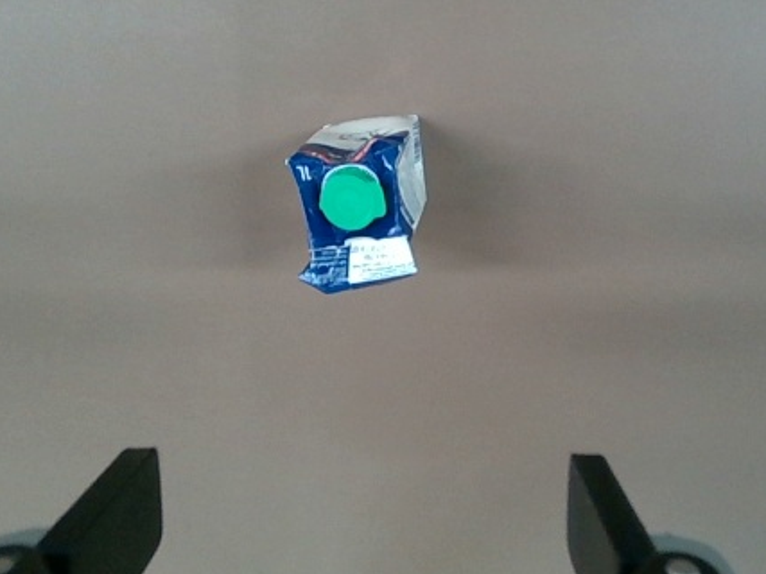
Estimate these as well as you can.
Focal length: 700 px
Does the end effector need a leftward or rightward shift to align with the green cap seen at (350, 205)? left
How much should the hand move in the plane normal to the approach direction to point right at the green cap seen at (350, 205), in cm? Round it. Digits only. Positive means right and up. (-2, 4)
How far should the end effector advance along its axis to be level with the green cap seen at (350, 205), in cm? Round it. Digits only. 20
